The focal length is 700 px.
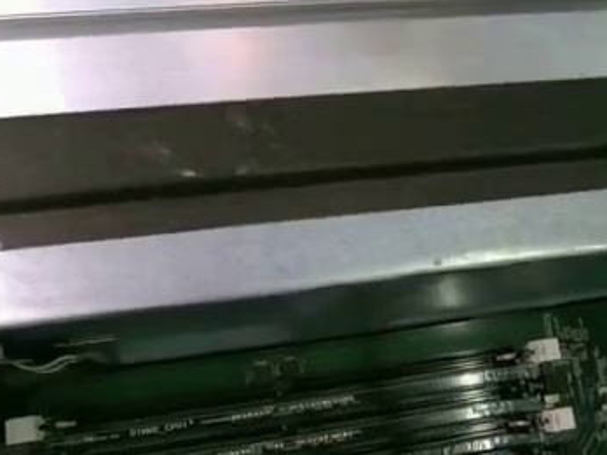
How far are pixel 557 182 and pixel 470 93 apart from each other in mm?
13

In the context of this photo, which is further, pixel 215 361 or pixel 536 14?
pixel 536 14

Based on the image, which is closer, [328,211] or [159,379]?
[328,211]

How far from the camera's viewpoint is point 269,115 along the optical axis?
0.213 ft

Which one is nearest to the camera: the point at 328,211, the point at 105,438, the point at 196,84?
the point at 328,211

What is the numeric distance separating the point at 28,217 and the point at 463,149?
40 millimetres

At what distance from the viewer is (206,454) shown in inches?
7.75

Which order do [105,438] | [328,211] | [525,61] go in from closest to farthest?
[328,211]
[105,438]
[525,61]

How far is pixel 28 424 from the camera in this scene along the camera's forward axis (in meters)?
0.180

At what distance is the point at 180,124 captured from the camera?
6.4cm

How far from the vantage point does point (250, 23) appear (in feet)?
0.864

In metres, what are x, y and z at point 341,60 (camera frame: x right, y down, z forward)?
(0.014, -0.063, 0.264)

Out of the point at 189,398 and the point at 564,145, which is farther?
the point at 189,398

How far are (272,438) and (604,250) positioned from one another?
15.0cm

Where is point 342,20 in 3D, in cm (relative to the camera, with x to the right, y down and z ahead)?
(1.5, -7.9, 26.9)

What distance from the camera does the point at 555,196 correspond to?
68 millimetres

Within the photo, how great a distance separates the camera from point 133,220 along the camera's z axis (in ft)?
0.205

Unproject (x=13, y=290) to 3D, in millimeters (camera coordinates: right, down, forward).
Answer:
(-25, 5, 60)

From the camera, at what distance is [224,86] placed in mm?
255

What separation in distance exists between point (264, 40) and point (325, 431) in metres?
0.144

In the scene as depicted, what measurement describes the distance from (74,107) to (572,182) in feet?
0.687

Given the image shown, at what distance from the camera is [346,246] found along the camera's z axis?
0.064 m

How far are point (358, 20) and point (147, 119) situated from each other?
0.221 m
